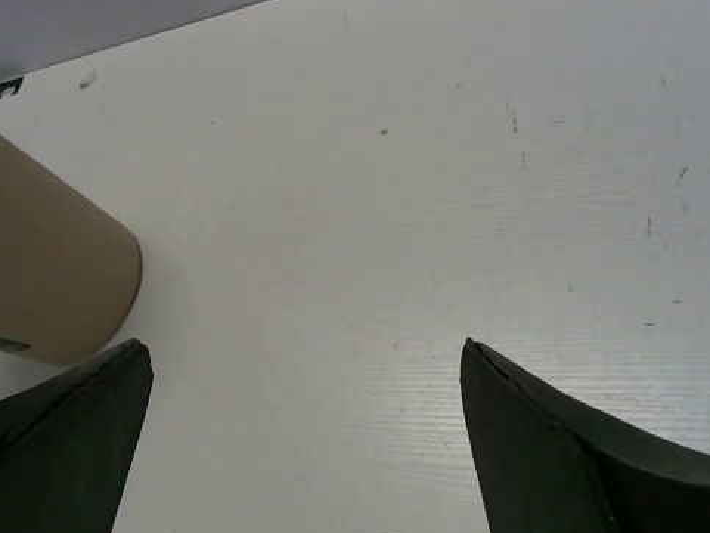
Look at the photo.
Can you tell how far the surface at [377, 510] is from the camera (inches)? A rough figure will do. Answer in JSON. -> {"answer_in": 15}
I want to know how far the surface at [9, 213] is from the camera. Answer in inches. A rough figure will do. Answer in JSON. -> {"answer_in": 16}
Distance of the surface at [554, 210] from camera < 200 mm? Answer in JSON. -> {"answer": false}
